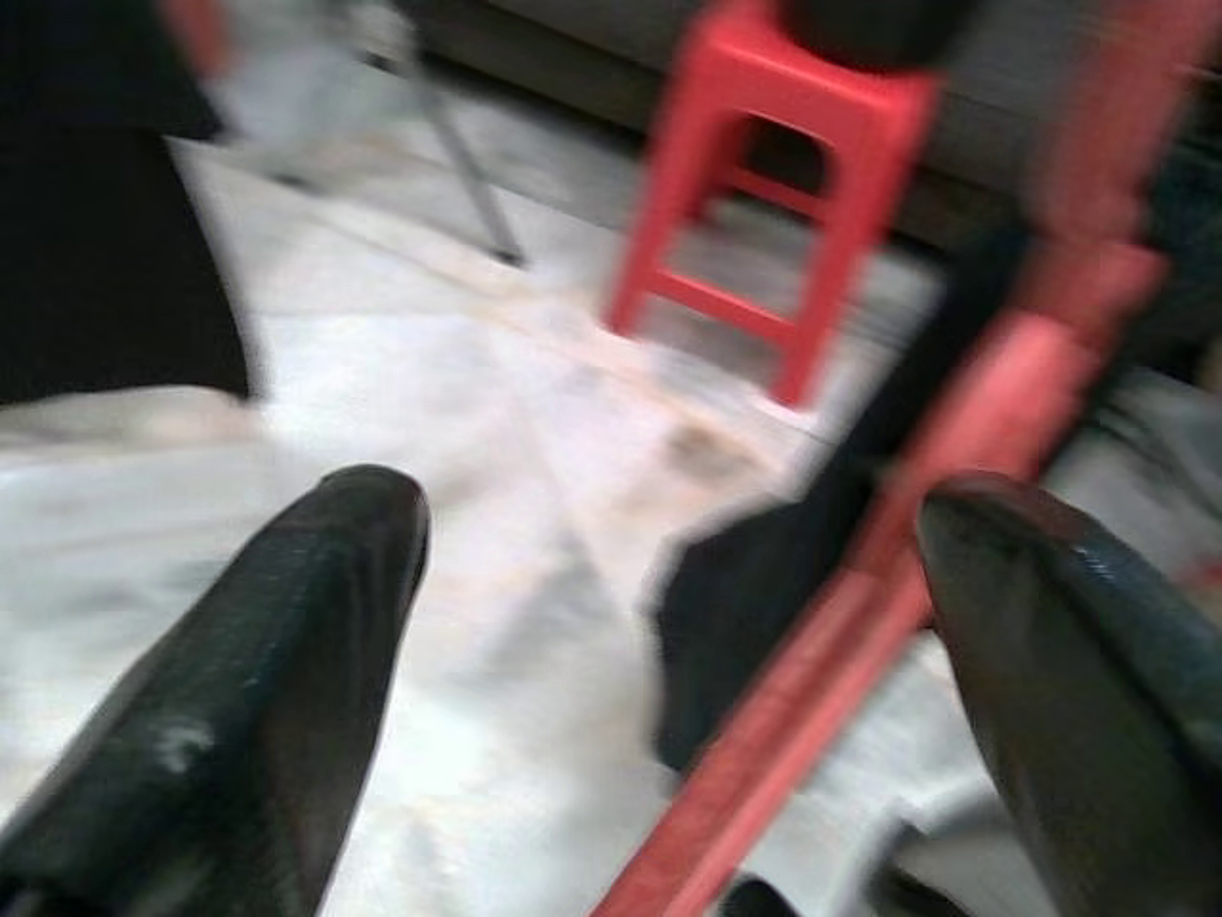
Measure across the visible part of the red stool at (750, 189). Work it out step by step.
Physical span ≈ 30.3 cm
Endpoints: (654, 148), (873, 242)
Apparent span = √((873 − 654)² + (242 − 148)²) = 238 px
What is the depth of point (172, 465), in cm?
93.6
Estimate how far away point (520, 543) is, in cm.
94.5
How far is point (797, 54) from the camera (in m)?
0.895
